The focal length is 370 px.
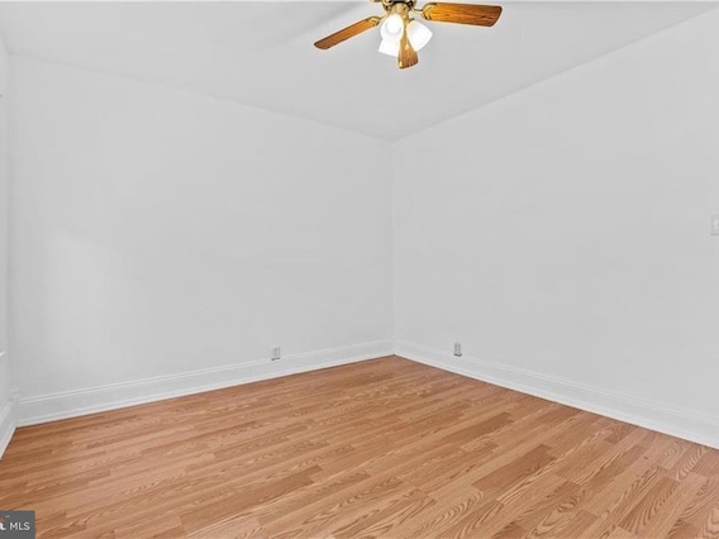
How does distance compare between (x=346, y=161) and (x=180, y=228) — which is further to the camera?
(x=346, y=161)

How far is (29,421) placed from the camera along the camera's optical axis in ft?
8.29

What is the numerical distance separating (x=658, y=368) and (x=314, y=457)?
229 cm

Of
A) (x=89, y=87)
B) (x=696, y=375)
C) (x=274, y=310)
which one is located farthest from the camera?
(x=274, y=310)

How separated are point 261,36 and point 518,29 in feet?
5.40

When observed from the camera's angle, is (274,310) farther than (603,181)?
Yes

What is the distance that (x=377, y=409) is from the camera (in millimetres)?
2809

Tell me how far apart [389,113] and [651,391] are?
3.10 m

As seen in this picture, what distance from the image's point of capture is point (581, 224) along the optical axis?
2.86m

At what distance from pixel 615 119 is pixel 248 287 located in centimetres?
320

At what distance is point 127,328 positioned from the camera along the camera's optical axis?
290 cm

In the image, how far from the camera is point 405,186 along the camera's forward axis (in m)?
4.36

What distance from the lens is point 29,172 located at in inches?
102

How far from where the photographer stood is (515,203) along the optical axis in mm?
3293

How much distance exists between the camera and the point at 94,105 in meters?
2.79

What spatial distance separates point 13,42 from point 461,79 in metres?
3.12

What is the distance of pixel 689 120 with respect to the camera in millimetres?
2363

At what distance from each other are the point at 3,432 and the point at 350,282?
2942 mm

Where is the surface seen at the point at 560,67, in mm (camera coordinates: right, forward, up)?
(1522, 2872, 1534)

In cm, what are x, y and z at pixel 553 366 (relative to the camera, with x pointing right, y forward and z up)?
(155, 302, -78)

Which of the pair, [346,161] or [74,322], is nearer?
[74,322]

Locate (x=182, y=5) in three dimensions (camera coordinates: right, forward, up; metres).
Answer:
(-1.01, 2.11, 1.50)

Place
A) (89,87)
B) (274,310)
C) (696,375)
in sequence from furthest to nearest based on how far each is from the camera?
(274,310) → (89,87) → (696,375)
